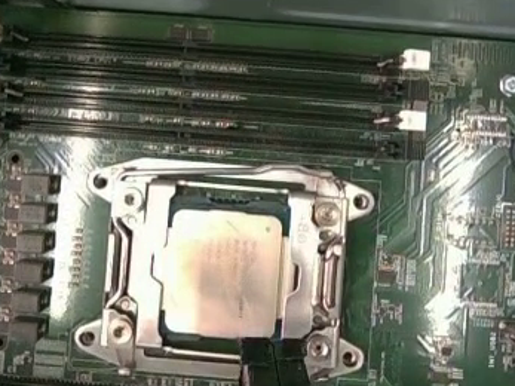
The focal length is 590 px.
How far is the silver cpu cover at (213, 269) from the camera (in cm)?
20.6
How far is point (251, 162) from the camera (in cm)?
21.2
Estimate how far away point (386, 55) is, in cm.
21.1
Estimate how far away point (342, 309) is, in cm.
21.0
